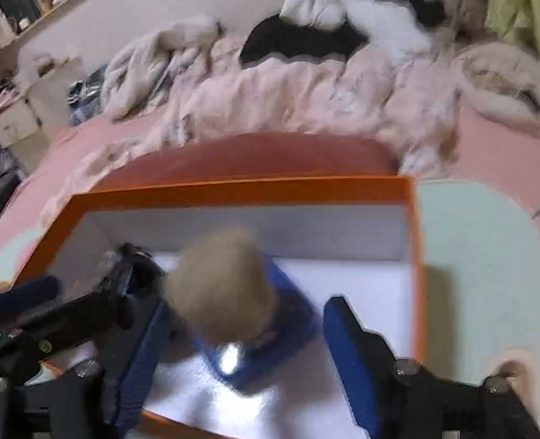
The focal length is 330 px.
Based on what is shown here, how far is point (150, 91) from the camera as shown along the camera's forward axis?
1.107 metres

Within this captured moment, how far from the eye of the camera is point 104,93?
109.2cm

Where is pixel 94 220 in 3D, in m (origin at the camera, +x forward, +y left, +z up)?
(0.240, 0.142, -0.001)

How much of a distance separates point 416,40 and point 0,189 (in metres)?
1.829

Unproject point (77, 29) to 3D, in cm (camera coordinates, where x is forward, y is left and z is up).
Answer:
(118.5, 90.2, 92.0)

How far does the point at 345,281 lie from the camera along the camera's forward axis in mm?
192

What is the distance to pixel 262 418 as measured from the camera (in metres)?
0.147

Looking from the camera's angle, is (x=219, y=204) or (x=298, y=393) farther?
(x=219, y=204)

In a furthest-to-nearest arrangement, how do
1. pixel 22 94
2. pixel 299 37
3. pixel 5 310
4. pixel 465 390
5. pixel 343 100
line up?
pixel 22 94 → pixel 299 37 → pixel 343 100 → pixel 5 310 → pixel 465 390

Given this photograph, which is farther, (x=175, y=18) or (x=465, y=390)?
(x=175, y=18)

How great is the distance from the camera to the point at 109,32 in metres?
1.196

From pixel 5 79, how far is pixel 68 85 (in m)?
0.574

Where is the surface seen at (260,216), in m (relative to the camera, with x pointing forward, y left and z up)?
(0.191, 0.005, 0.002)

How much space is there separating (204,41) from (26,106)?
827 mm

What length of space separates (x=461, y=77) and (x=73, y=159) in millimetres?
1201

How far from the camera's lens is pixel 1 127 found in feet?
3.758

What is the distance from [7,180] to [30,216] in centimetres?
84.1

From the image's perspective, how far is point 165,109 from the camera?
1051 millimetres

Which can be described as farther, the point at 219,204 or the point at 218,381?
the point at 219,204

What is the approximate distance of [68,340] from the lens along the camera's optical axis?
11.1 cm

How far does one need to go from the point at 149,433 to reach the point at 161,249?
0.133 metres

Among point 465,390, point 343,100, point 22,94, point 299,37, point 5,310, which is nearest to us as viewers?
point 465,390

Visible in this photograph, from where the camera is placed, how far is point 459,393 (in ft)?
0.211
